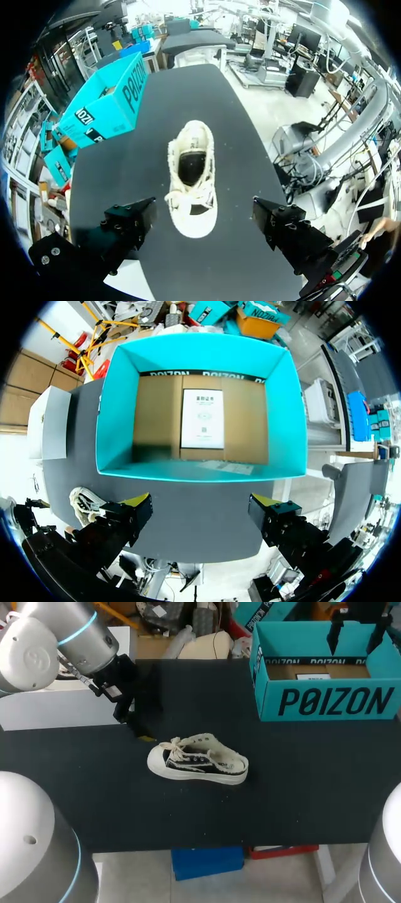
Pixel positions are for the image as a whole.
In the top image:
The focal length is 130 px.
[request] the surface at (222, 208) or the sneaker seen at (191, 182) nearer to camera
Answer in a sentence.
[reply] Comparing the surface at (222, 208) with the sneaker seen at (191, 182), the nearer to the camera is the sneaker seen at (191, 182).
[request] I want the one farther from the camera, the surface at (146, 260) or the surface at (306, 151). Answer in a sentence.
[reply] Out of the surface at (146, 260) and the surface at (306, 151), the one further from the camera is the surface at (306, 151).
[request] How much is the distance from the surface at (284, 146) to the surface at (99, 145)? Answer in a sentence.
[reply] distance from the surface at (284, 146) to the surface at (99, 145) is roughly 45 inches
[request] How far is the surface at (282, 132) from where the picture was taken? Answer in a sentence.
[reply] The surface at (282, 132) appears at a camera distance of 37 inches.
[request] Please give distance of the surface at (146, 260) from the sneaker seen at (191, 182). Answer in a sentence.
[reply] The real-world distance between the surface at (146, 260) and the sneaker seen at (191, 182) is approximately 9 inches.
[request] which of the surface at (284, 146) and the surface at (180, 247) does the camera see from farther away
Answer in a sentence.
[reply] Given the surface at (284, 146) and the surface at (180, 247), the farther one from the lens is the surface at (284, 146).
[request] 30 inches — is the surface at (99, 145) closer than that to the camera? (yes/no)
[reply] yes
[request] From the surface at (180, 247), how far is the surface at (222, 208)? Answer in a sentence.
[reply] The actual distance between the surface at (180, 247) and the surface at (222, 208) is close to 5 inches.
